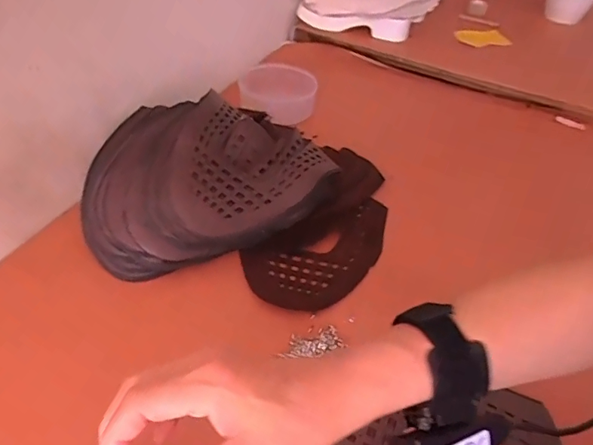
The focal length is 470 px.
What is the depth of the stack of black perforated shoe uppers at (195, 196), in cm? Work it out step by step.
Edge pixels: (89, 247), (336, 163)
Real size: about 33.6 cm
Size in pixels = sqrt((336 - 89)^2 + (247 - 163)^2) = 261 px
Depth = focal length * real size / size in pixels = 470 * 33.6 / 261 = 60.5 cm
